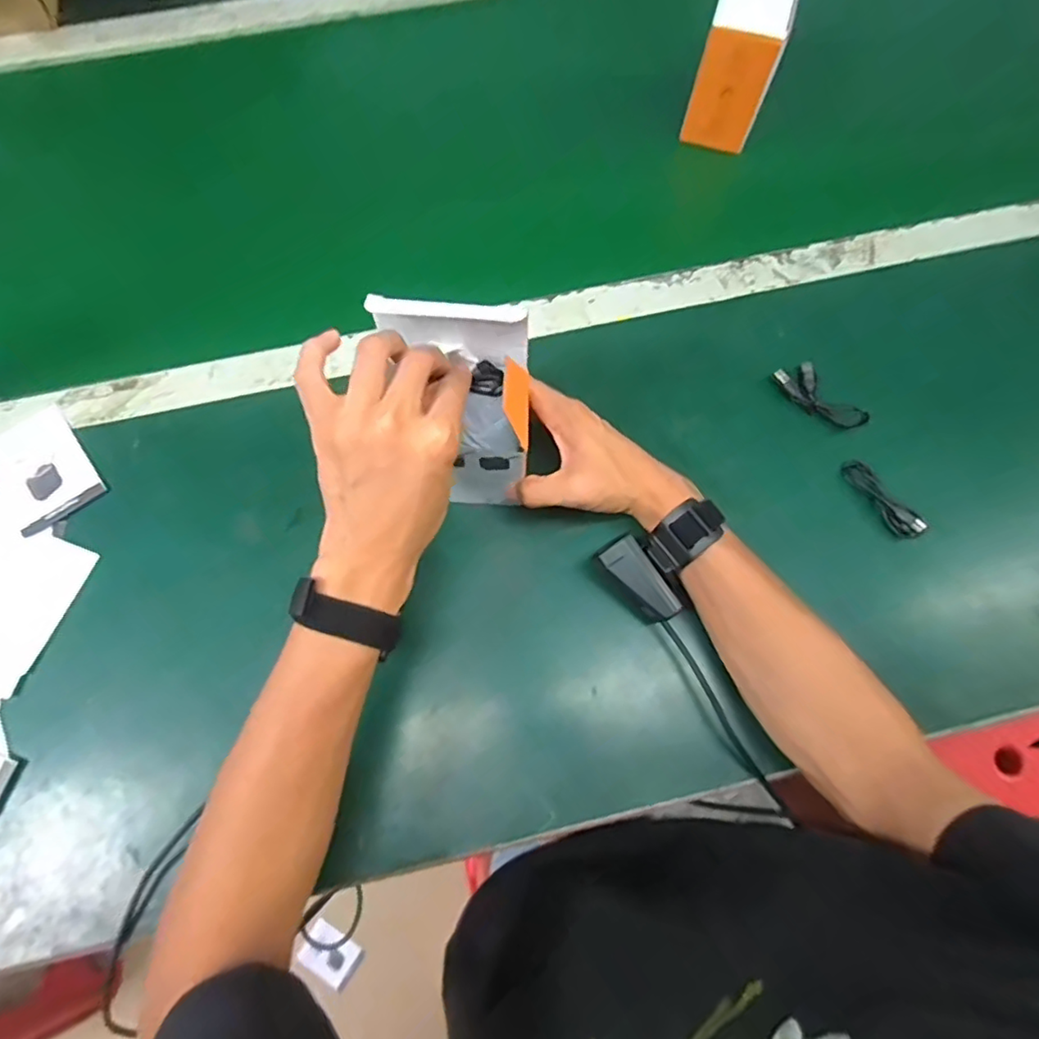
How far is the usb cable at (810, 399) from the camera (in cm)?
51.5
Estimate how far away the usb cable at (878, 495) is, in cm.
49.9
